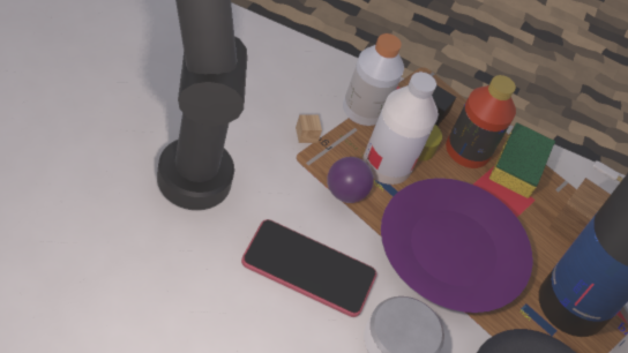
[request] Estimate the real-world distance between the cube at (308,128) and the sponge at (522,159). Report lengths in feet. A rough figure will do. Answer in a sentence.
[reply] Going straight from the cube at (308,128) to the sponge at (522,159) covers 1 foot.
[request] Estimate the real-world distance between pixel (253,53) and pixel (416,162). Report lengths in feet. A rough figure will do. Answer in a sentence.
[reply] Going straight from pixel (253,53) to pixel (416,162) covers 1 foot.
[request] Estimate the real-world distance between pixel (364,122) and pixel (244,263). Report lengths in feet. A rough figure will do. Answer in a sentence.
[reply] Going straight from pixel (364,122) to pixel (244,263) covers 1 foot.
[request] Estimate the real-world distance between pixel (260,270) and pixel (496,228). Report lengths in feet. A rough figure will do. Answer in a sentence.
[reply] Going straight from pixel (260,270) to pixel (496,228) covers 1 foot.
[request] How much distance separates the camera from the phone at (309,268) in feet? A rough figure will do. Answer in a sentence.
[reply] The phone at (309,268) sits 4 feet from the camera.
